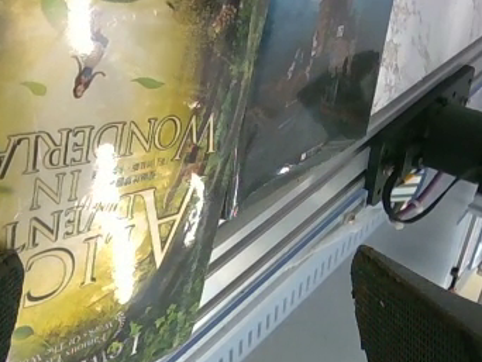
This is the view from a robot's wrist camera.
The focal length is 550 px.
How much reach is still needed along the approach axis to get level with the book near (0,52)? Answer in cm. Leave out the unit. 2.1
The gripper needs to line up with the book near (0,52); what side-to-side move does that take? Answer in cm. left 4.1
